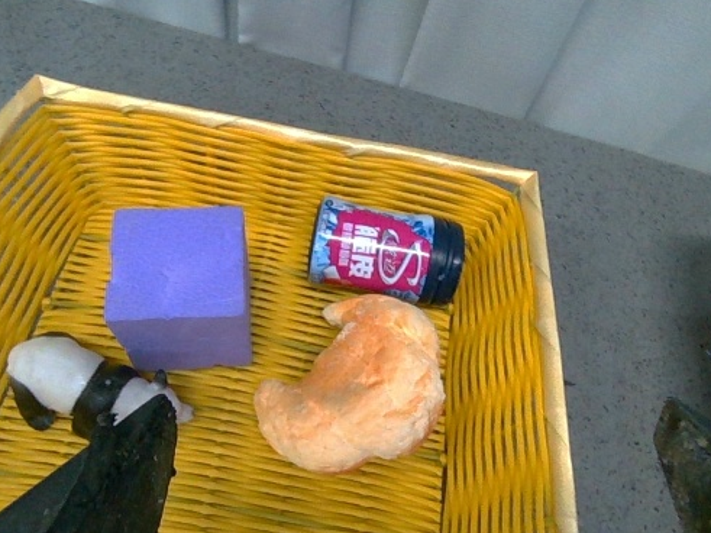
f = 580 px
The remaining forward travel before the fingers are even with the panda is 115mm.
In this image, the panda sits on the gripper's left.
